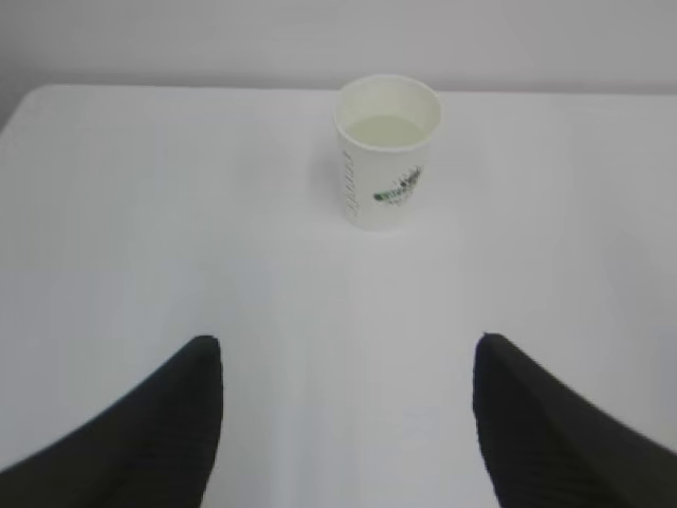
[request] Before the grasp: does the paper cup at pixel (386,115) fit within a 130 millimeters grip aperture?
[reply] Yes
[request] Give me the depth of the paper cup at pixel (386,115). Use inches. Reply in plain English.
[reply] The camera is separated from the paper cup at pixel (386,115) by 17.3 inches.
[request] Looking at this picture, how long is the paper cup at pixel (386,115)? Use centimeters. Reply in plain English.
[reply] The real-world length of the paper cup at pixel (386,115) comes to approximately 12.9 centimeters.
